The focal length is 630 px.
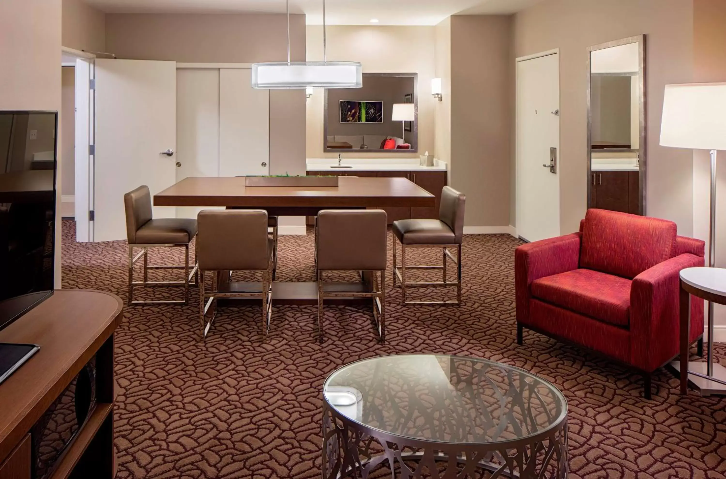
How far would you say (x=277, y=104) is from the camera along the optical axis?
7.21 meters

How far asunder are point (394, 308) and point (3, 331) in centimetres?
290

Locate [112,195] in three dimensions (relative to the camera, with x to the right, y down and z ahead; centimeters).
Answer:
(-277, -49, 692)

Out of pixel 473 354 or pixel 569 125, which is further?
pixel 569 125

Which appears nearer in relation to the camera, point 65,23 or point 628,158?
point 628,158

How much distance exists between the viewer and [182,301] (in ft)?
14.8

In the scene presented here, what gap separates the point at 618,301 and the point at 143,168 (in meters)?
5.53

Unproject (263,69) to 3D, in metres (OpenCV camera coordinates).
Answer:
(-0.77, -1.33, 4.87)

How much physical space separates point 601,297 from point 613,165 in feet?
6.27

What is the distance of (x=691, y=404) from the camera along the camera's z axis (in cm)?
288

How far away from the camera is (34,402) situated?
1.40 metres

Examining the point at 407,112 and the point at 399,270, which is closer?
the point at 399,270

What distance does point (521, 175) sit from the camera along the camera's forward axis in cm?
709

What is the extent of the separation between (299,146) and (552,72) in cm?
291

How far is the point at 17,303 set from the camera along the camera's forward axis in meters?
1.78

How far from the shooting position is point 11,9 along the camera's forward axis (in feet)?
8.54

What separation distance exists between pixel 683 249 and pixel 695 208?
1.59 feet

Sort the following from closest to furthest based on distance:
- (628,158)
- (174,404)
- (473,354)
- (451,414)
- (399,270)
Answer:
(451,414) → (174,404) → (473,354) → (628,158) → (399,270)

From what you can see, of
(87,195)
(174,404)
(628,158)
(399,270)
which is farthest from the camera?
(87,195)

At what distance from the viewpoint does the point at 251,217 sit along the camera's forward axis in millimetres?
3619

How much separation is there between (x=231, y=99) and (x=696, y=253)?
5.36 m

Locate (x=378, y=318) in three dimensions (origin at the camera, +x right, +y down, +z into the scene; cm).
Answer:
(10, 52, 414)

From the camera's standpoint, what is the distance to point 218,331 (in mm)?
3928
